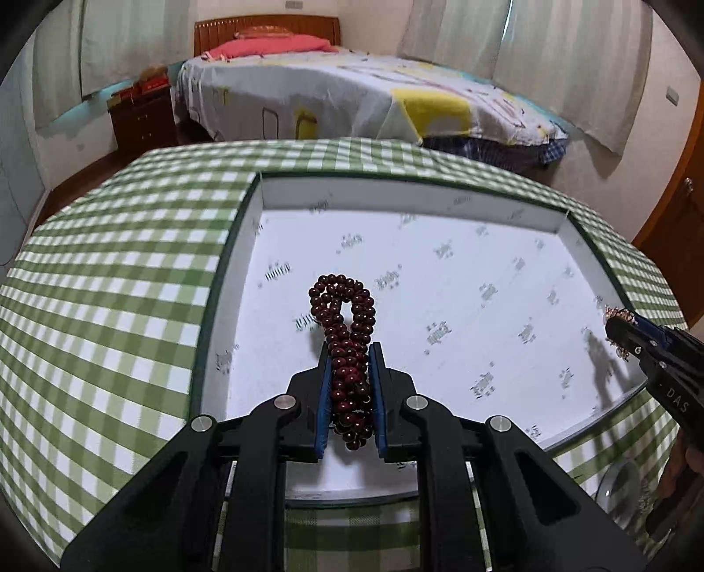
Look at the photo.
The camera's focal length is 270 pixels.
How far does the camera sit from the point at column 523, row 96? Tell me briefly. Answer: Around 104.7cm.
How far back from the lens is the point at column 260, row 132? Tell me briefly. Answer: 67.1cm, roughly.
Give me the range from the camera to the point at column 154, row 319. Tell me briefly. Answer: About 14.0cm.
